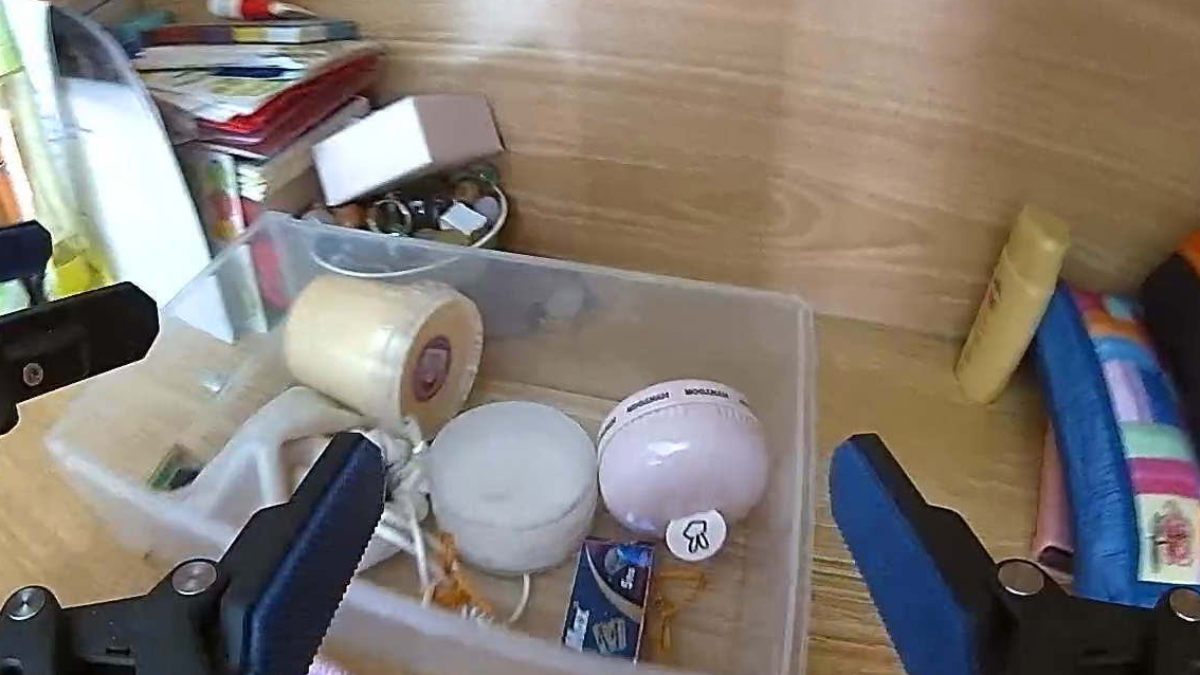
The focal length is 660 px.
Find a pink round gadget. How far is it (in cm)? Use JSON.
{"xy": [683, 460], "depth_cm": 21.0}
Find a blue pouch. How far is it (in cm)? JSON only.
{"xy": [1132, 471], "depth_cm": 18.0}
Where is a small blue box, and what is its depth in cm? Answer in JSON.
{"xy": [608, 603], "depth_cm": 20.8}
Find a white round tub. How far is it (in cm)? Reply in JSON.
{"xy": [508, 492], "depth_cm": 22.2}
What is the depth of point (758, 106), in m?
0.308
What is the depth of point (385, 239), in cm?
28.0
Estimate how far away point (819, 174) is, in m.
0.316
